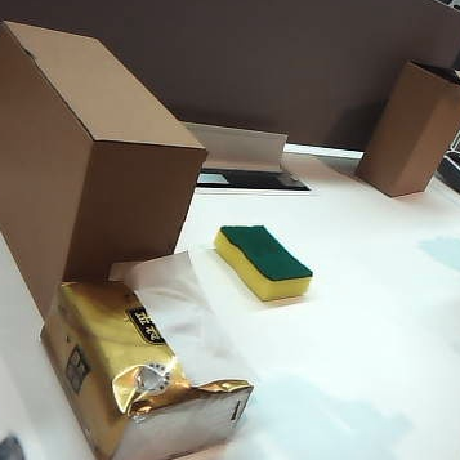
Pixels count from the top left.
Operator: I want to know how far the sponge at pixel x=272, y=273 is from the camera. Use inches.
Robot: about 24.8in
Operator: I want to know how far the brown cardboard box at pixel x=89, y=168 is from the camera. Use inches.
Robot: about 15.9in
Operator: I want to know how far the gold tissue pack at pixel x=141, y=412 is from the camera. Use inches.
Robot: about 14.4in
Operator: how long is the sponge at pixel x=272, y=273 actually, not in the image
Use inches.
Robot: about 4.6in
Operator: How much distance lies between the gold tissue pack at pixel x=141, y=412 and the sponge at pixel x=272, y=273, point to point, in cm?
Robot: about 28.2cm
